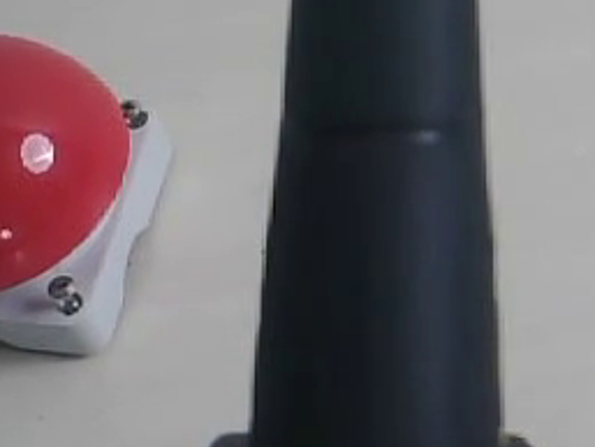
The range from the camera to the hammer near (383, 216) is 3.6 in.
The distance between the camera and point (422, 353) comes out to 3.4 in.
Looking at point (216, 119) and point (427, 327), the camera sits closer to point (427, 327).
Seen from the camera, point (35, 374) lies at a depth of 14.2 in.
